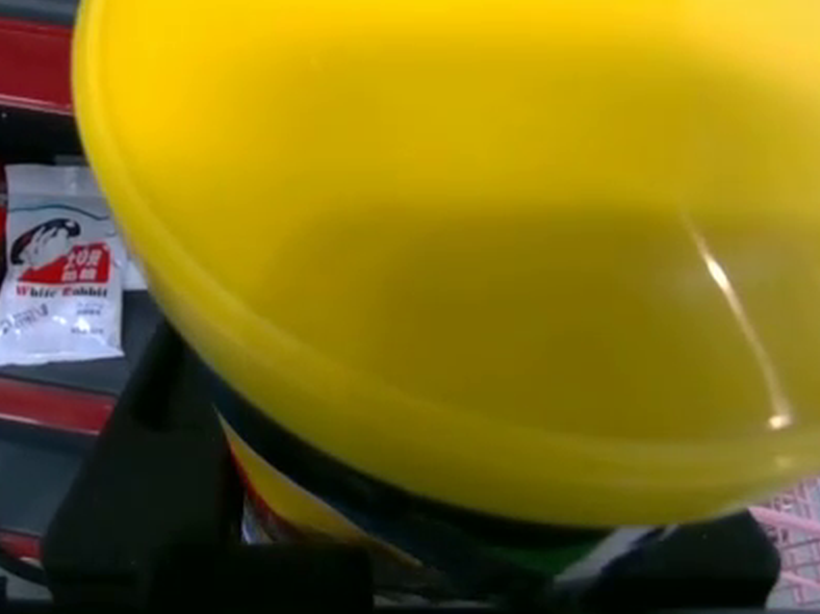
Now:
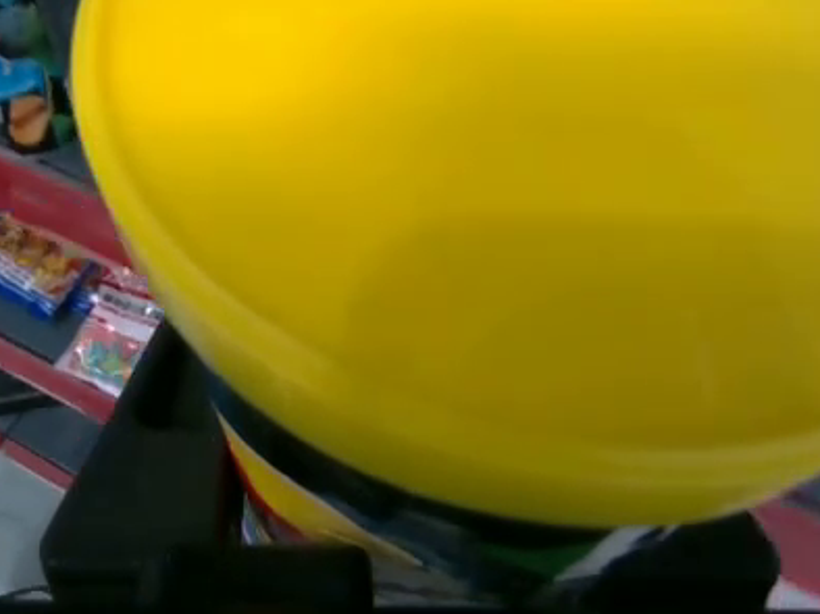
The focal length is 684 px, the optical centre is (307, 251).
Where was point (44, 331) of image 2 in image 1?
out of view
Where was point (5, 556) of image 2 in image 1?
out of view
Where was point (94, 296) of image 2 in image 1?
out of view
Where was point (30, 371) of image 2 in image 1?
out of view
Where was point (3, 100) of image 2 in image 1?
out of view
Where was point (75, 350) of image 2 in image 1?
out of view
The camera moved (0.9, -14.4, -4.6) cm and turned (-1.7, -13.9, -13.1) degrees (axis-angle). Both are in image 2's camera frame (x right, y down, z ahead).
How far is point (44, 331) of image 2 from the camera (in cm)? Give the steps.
Match in image 1: out of view, so can't triangulate
Depth ≈ 81.6 cm
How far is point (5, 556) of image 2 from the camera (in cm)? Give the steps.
Match in image 1: out of view, so can't triangulate
Depth ≈ 116.2 cm
